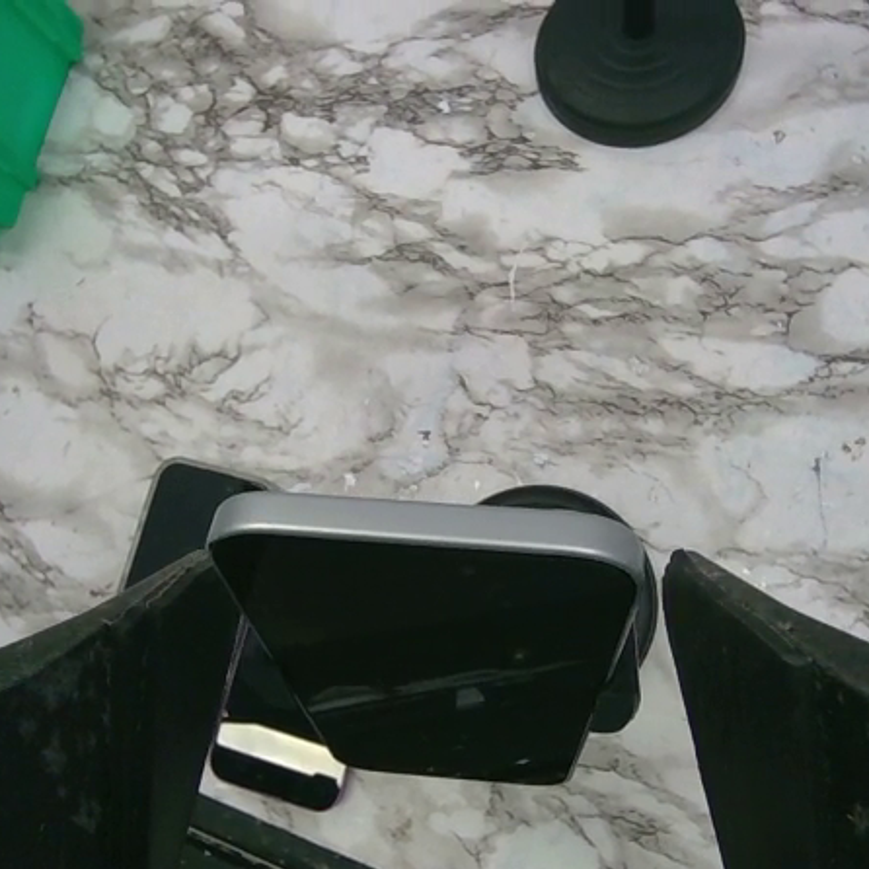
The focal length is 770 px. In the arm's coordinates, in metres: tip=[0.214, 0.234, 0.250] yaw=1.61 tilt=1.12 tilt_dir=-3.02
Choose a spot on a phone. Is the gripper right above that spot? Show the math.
Phone: at (445, 638)
Going straight down, the gripper lands at: (445, 573)
Offset right in the picture ≈ 0.001 m
Offset up in the picture ≈ -0.013 m
Picture right, in the arm's axes = (cos(yaw), sin(yaw)) = (cos(1.61), sin(1.61)) = (-0.039, 0.999)
Picture up, in the arm's axes = (-sin(yaw), cos(yaw)) = (-0.999, -0.039)
Move = offset right × picture right + offset up × picture up = 0.001 × (-0.039, 0.999) + (-0.013) × (-0.999, -0.039) = (0.013, 0.002) m
Goal = tip + move = (0.214, 0.234) + (0.013, 0.002) = (0.227, 0.236) m
Length of the move = √(0.013² + 0.002²) = 0.013 m
Lined up (within 0.02 m)? 0.013 < 0.02, so yes
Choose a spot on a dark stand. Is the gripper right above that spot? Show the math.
Dark stand: at (636, 73)
Going straight down, the gripper lands at: (445, 573)
Offset right in the picture ≈ 0.057 m
Offset up in the picture ≈ 0.284 m
Picture right, in the arm's axes = (cos(yaw), sin(yaw)) = (cos(1.61), sin(1.61)) = (-0.039, 0.999)
Picture up, in the arm's axes = (-sin(yaw), cos(yaw)) = (-0.999, -0.039)
Move = offset right × picture right + offset up × picture up = 0.057 × (-0.039, 0.999) + 0.284 × (-0.999, -0.039) = (-0.286, 0.046) m
Goal = tip + move = (0.214, 0.234) + (-0.286, 0.046) = (-0.072, 0.280) m
Length of the move = √((-0.286)² + 0.046²) = 0.290 m
Lined up (within 0.02 m)? 0.290 ≥ 0.02, so no
